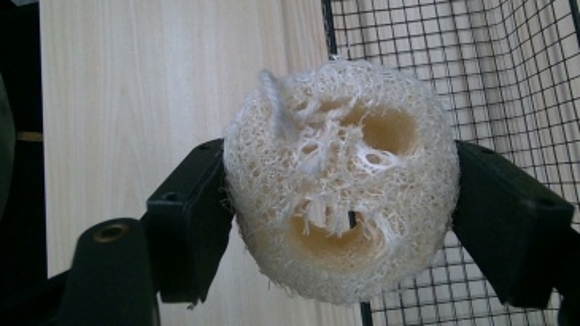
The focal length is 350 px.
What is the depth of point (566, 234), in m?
0.065
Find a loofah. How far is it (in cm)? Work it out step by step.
Position in the image: (340, 147)
Edge pixels: (232, 200), (456, 163)
Size in the image = sqrt((456 - 232)**2 + (200 - 163)**2) = 227 px
Real size ~ 5.4 cm
Depth = focal length * real size / size in the image = 350 * 5.4 / 227 = 8.3 cm
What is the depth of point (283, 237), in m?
0.079
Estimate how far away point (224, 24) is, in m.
0.291
